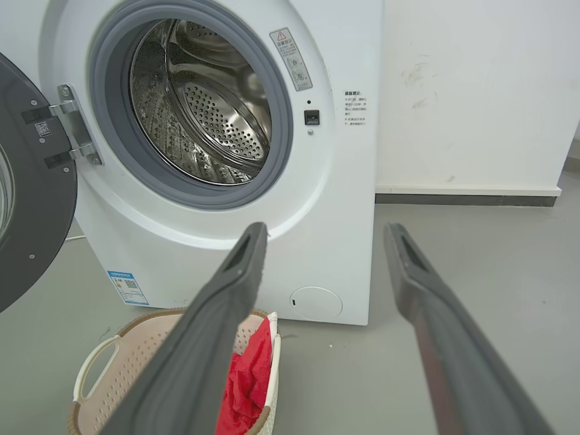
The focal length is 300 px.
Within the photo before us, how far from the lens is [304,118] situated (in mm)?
449

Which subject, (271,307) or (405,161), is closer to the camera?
(271,307)

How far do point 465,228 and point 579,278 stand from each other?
1.072 ft

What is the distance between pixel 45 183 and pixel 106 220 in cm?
14.5

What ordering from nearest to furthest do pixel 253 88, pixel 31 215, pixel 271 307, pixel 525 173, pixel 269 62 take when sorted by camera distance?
pixel 269 62 → pixel 31 215 → pixel 271 307 → pixel 253 88 → pixel 525 173

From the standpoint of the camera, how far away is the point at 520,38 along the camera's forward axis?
2.487 ft

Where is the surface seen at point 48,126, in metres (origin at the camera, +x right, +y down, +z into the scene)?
(-0.387, -0.146, 0.501)

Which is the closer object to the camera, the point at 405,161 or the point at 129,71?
the point at 129,71

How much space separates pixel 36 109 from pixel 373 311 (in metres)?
0.755

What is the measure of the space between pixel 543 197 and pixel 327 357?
962mm

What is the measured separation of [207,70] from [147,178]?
383mm

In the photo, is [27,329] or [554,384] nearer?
[554,384]

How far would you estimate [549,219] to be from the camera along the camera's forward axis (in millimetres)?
925

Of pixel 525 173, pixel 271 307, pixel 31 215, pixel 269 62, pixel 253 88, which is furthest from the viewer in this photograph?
pixel 525 173

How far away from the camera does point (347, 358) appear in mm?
626

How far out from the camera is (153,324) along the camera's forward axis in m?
0.599

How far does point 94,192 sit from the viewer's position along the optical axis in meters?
0.606

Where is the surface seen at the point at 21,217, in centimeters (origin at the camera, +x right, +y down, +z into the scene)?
(-41.8, -0.1, 48.9)

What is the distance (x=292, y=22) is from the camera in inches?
14.95

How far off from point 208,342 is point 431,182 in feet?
3.623

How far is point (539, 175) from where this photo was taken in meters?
0.938

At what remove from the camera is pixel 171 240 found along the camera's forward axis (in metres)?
0.625

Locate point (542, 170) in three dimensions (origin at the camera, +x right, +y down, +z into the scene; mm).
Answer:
(863, -163, 928)
